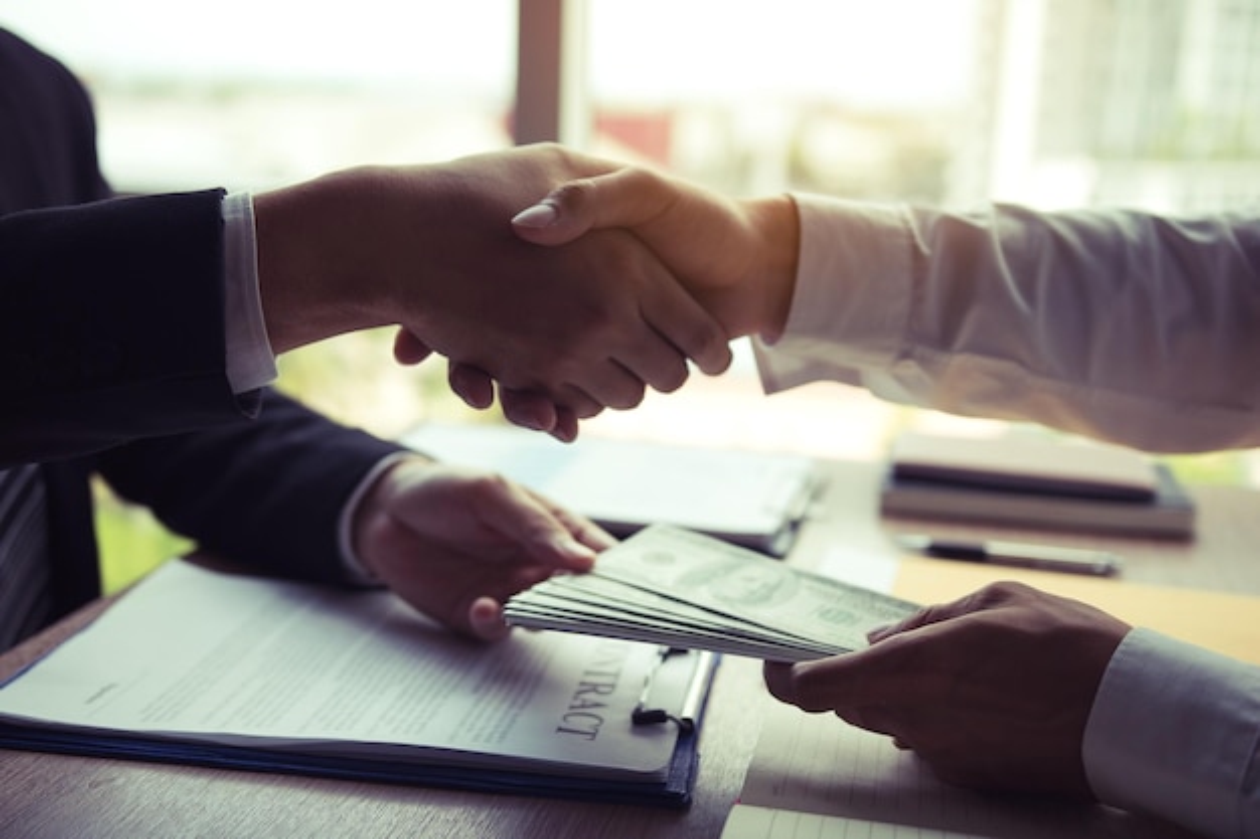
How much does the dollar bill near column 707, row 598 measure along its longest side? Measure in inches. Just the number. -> 6.4
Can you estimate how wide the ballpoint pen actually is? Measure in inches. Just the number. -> 0.5
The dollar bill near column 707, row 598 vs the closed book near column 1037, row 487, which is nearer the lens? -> dollar bill
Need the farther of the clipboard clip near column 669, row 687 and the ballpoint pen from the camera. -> ballpoint pen
